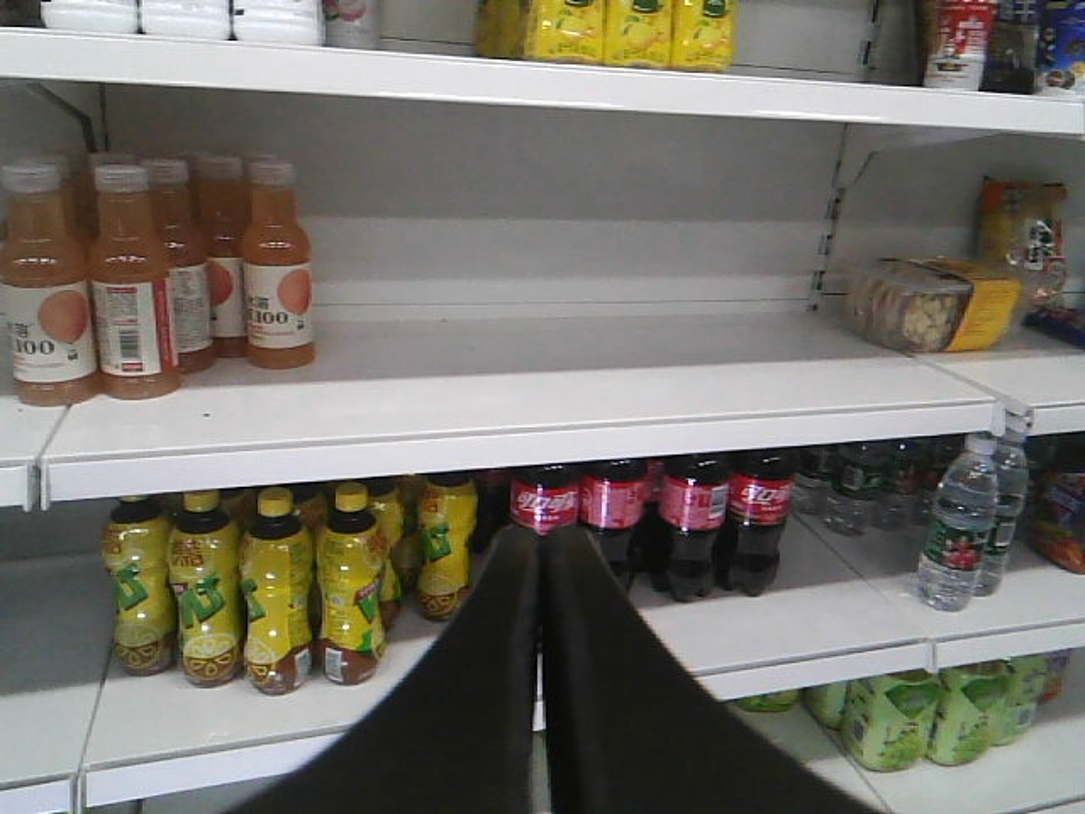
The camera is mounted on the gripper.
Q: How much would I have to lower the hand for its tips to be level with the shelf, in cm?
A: 24.0
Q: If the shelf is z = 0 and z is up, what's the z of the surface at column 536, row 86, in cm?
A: 28.3
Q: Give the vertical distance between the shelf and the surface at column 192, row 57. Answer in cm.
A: 28.8
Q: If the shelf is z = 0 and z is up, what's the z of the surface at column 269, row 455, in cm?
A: 0.0
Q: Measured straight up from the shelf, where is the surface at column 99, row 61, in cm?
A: 28.2
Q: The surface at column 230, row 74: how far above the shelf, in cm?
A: 27.9
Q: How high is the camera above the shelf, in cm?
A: 31.2
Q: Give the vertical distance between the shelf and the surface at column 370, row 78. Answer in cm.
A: 28.2
